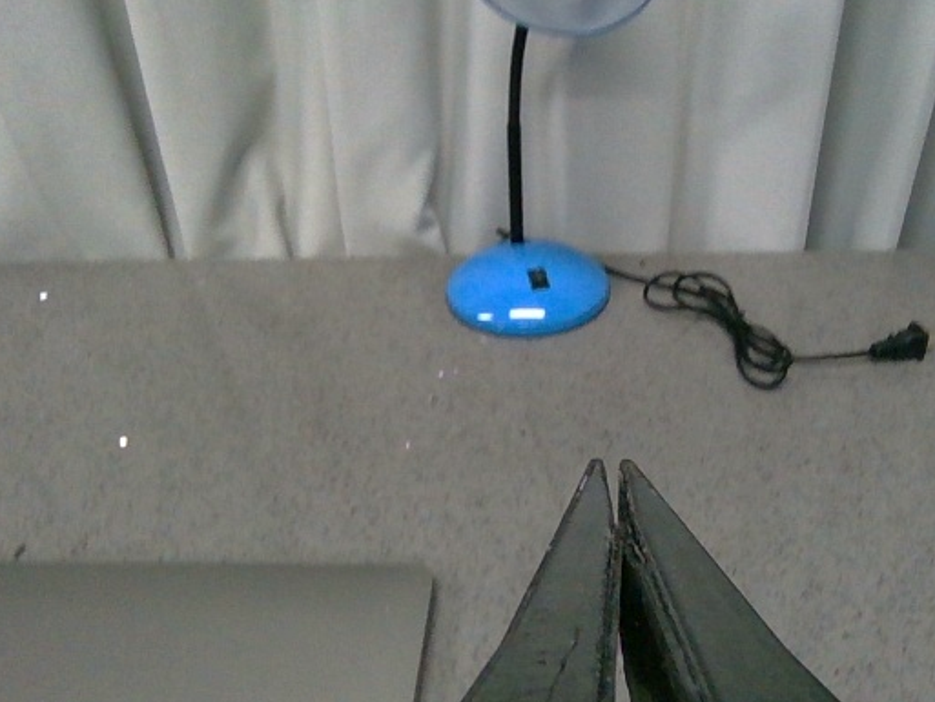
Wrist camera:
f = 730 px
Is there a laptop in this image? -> Yes.
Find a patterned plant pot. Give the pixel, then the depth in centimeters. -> Can't see any patterned plant pot.
